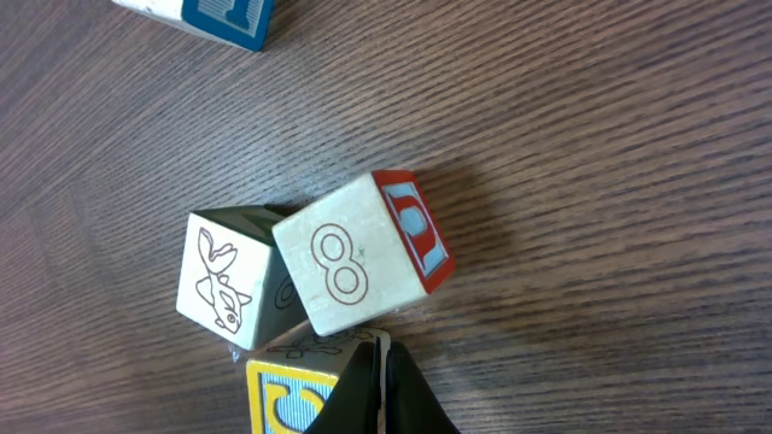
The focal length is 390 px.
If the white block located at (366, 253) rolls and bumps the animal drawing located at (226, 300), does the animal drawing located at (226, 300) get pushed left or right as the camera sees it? left
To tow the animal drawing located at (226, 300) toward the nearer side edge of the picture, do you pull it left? yes
